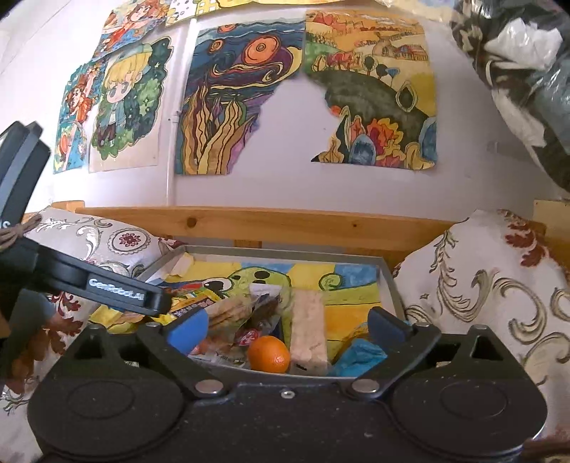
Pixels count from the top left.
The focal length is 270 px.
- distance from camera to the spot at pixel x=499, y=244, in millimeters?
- Approx. 227 mm
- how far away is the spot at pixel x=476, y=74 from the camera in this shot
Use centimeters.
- Approx. 37.2 cm
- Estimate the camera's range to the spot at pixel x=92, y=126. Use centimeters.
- Approx. 54.2 cm
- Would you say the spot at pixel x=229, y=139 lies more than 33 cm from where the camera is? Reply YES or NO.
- YES
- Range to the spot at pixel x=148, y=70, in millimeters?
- Approx. 490 mm
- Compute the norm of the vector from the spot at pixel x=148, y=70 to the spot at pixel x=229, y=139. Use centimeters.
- Approx. 32.5 cm
